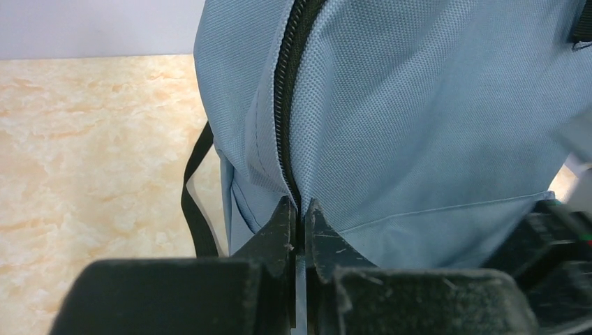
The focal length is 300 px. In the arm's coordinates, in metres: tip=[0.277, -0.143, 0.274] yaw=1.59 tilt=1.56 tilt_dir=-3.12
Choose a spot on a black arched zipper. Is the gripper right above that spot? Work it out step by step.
Black arched zipper: at (287, 84)
Going straight down, the gripper lands at: (300, 206)
Offset right in the image ~ -0.018 m
Offset up in the image ~ 0.010 m
Image right, in the arm's axes = (cos(yaw), sin(yaw)) = (cos(1.59), sin(1.59)) = (-0.019, 1.000)
Image up, in the arm's axes = (-sin(yaw), cos(yaw)) = (-1.000, -0.019)
Move = offset right * image right + offset up * image up = -0.018 * (-0.019, 1.000) + 0.010 * (-1.000, -0.019) = (-0.010, -0.018) m
Target = tip + move = (0.277, -0.143) + (-0.010, -0.018) = (0.267, -0.161) m
Distance to move = sqrt((-0.010)**2 + (-0.018)**2) = 0.021 m
Lined up (within 0.02 m)? 0.021 >= 0.02, so no
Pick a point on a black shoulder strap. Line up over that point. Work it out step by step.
Black shoulder strap: at (191, 202)
Going straight down, the gripper lands at: (300, 206)
Offset right in the image ~ -0.103 m
Offset up in the image ~ 0.146 m
Image right, in the arm's axes = (cos(yaw), sin(yaw)) = (cos(1.59), sin(1.59)) = (-0.019, 1.000)
Image up, in the arm's axes = (-sin(yaw), cos(yaw)) = (-1.000, -0.019)
Move = offset right * image right + offset up * image up = -0.103 * (-0.019, 1.000) + 0.146 * (-1.000, -0.019) = (-0.144, -0.106) m
Target = tip + move = (0.277, -0.143) + (-0.144, -0.106) = (0.133, -0.249) m
Distance to move = sqrt((-0.144)**2 + (-0.106)**2) = 0.179 m
Lined up before the move (within 0.02 m)? 0.179 >= 0.02, so no
